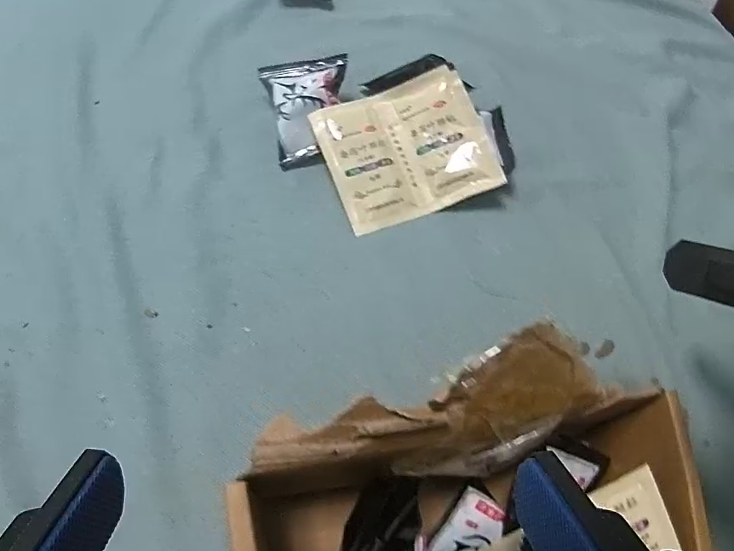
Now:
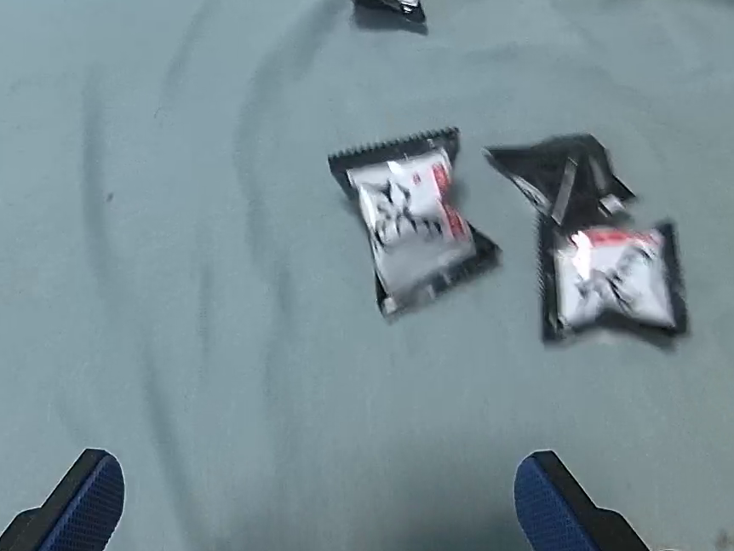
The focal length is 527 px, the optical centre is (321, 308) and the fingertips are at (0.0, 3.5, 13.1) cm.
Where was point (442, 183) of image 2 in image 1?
[328, 80]
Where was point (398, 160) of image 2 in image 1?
[303, 73]
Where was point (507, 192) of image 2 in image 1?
[377, 96]
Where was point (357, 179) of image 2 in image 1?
[273, 80]
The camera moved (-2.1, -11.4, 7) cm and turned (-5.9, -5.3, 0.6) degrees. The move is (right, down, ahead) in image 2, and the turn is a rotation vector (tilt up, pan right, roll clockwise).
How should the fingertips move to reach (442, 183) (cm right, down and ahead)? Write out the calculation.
Match in image 1: (328, 80)
Lens distortion: too large to triangulate
Estimated depth ≈ 20.6 cm
Right of the camera ≈ 4.9 cm
Down from the camera ≈ -5.1 cm
Offset = (right, down, depth) - fingertips = (4.9, -5.1, 20.6) - (0.0, 3.5, 13.1) = (4.9, -8.6, 7.5) cm
Between the fingers? no
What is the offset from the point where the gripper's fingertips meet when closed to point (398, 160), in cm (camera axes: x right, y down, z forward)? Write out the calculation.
Match in image 1: (303, 73)
Lens distortion: too large to triangulate
Estimated depth ≈ 21.5 cm
Right of the camera ≈ 3.2 cm
Down from the camera ≈ -6.2 cm
Offset = (right, down, depth) - fingertips = (3.2, -6.2, 21.5) - (0.0, 3.5, 13.1) = (3.2, -9.7, 8.4) cm
Between the fingers? no
